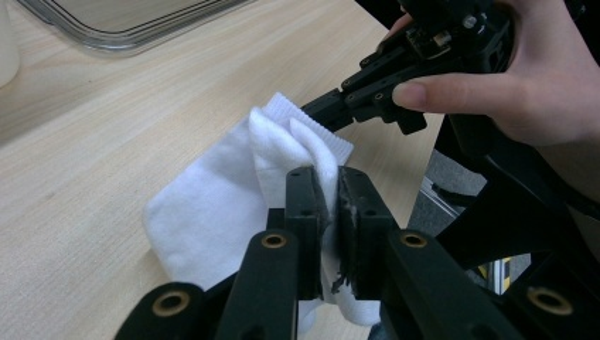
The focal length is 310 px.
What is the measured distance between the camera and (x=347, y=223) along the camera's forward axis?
0.283 feet

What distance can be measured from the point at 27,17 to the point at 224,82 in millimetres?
126

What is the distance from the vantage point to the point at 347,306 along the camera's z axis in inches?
4.07

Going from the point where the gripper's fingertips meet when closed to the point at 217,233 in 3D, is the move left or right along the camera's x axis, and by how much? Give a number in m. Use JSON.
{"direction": "left", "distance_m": 0.050}

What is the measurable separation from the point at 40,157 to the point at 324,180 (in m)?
0.15

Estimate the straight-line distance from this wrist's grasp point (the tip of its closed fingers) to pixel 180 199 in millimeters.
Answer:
74

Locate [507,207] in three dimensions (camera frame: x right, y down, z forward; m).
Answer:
(0.236, 0.042, 0.348)

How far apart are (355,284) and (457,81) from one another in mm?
134

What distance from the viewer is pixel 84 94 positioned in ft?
0.61

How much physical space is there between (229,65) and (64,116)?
124mm

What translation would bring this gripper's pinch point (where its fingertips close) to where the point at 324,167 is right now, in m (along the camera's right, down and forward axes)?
(-0.001, -0.008, 0.000)

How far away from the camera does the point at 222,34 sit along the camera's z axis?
268 millimetres

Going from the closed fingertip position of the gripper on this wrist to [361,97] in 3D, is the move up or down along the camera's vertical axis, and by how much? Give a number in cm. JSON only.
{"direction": "up", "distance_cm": 5.6}

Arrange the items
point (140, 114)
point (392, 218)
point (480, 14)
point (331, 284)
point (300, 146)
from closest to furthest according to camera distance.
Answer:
point (392, 218)
point (331, 284)
point (300, 146)
point (480, 14)
point (140, 114)

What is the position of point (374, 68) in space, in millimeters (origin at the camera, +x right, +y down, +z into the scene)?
(52, -71, 214)

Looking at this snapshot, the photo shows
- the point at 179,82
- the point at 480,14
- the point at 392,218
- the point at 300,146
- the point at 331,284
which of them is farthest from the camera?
the point at 179,82

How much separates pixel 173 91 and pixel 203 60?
0.142 feet

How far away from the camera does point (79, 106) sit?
0.18 meters

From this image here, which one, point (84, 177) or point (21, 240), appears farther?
point (84, 177)

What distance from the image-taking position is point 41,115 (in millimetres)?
170

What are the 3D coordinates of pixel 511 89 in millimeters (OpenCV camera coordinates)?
(113, -43, 162)

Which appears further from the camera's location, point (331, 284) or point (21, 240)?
point (21, 240)

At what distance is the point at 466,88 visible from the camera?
0.532ft

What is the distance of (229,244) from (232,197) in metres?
0.02

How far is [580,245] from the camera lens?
30.7 centimetres

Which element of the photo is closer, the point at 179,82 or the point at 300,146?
the point at 300,146

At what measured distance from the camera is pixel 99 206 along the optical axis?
0.16 m
